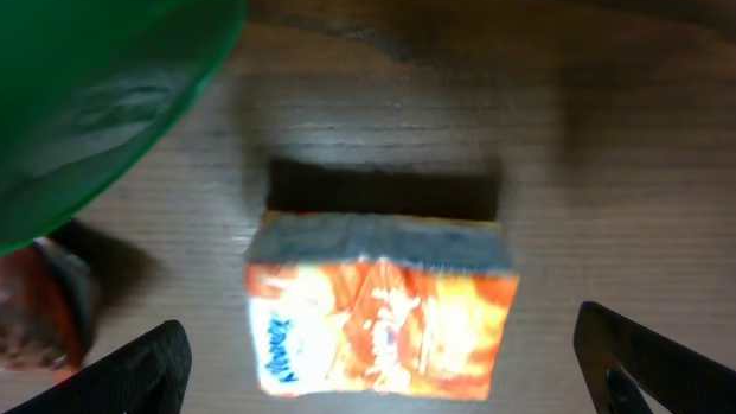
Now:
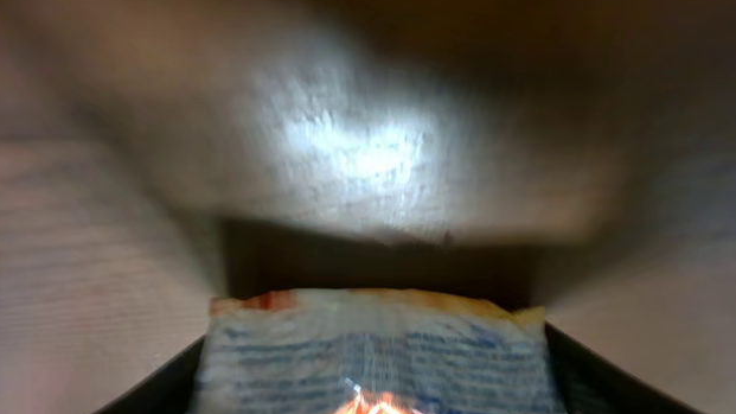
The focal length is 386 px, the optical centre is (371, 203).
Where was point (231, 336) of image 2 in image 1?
moved
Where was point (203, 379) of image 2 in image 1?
on the gripper
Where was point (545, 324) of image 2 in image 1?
on the gripper
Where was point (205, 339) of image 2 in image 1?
on the gripper
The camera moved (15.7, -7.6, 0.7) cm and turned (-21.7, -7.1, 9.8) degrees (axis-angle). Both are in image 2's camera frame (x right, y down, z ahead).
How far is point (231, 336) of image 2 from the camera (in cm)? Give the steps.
In image 1: it moved, so can't triangulate
Estimated depth ≈ 7.3 cm
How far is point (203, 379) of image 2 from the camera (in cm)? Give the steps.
In image 1: it moves with the camera, so can't triangulate
Estimated depth ≈ 6.9 cm
